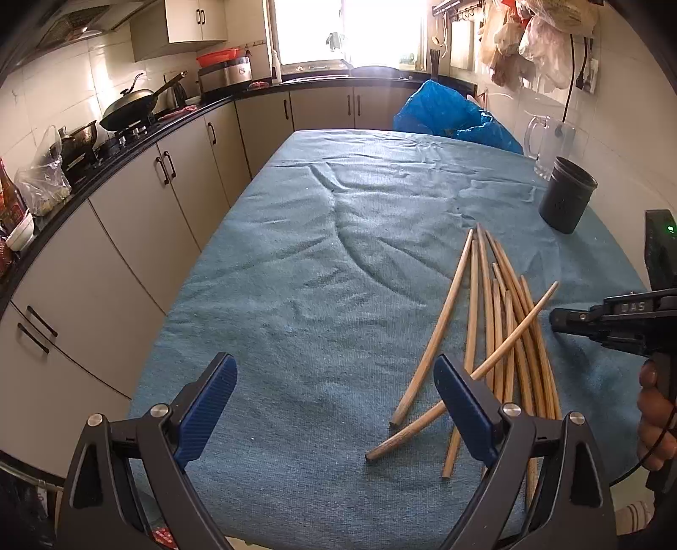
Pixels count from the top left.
Estimate how far from the lens the blue table at x=338, y=275 is.
24.0 cm
What is the distance between the chopsticks at x=499, y=330 and the blue table at x=338, y=275, measured point to point?
15.4 cm
how far behind the spot at x=487, y=384, depth-wise, is the chopsticks at x=499, y=330?
3.0 cm
How far is the spot at x=370, y=95 located from the spot at x=479, y=339?
148.1 cm
how far away is the spot at x=531, y=393 from the camera in this shot
14.8 cm
How much distance separates the camera from the spot at x=304, y=349?
19.0 cm
